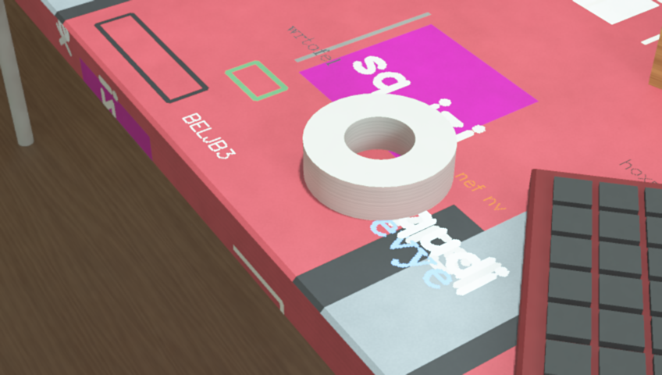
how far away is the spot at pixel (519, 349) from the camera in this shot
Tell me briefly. 39.1 centimetres.
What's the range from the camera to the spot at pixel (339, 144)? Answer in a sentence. I'd say 47.4 centimetres.
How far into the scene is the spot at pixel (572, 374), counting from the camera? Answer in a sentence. I'd say 37.7 centimetres.
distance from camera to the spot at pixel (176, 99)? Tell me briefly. 53.3 centimetres.
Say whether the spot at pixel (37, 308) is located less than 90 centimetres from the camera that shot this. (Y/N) N
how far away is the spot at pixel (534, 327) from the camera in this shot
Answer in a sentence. It's about 39.8 centimetres away.
